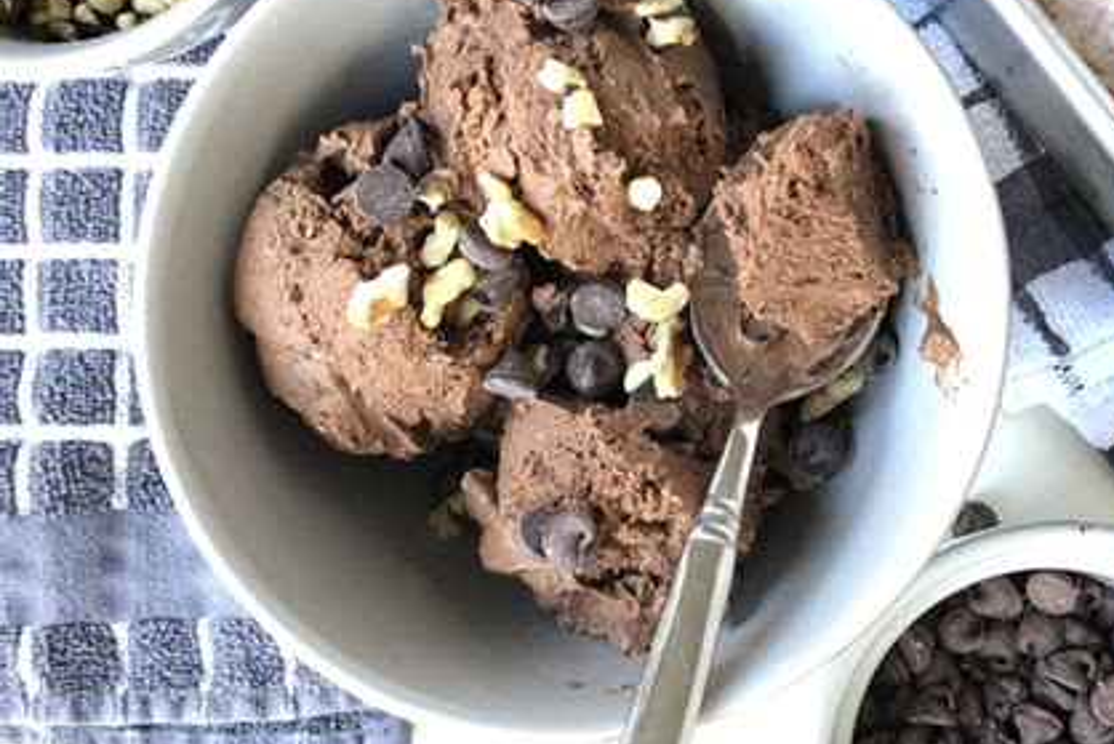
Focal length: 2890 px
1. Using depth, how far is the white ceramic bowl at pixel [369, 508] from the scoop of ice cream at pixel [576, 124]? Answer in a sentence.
The distance of the white ceramic bowl at pixel [369, 508] from the scoop of ice cream at pixel [576, 124] is about 8.5 cm.
